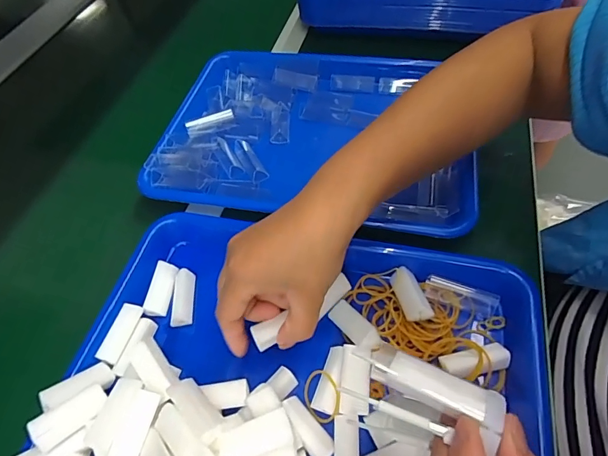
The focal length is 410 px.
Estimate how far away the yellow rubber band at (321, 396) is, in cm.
29.5
